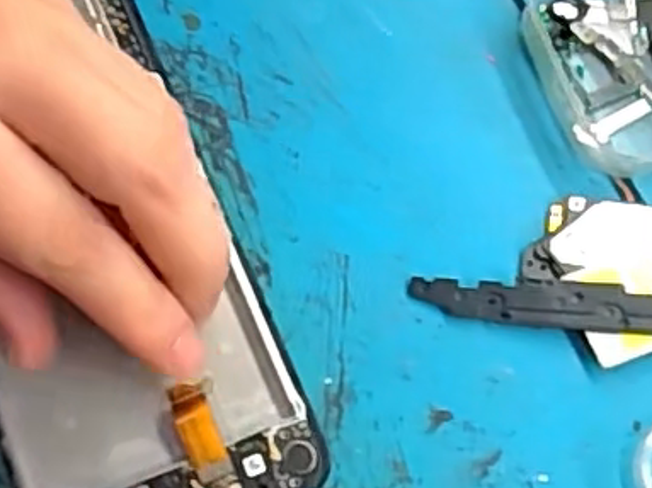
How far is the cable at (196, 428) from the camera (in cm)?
23.5
